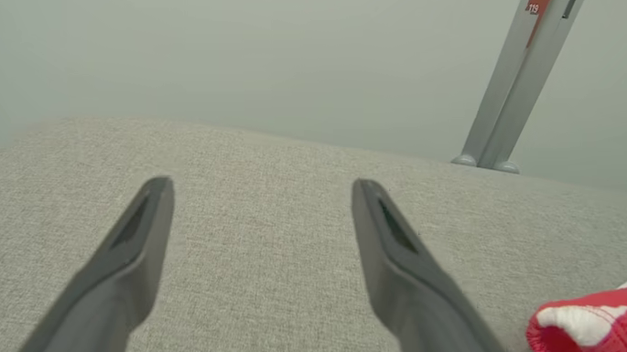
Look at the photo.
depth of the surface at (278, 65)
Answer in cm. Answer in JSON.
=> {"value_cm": 68}
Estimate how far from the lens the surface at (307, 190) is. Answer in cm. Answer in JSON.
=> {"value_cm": 34}
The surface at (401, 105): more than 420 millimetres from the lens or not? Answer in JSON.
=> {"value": true}
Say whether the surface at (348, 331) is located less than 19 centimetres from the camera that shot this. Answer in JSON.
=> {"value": false}
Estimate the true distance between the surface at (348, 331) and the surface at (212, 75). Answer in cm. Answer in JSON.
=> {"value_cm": 54}
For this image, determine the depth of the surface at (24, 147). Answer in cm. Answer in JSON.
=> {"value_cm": 35}
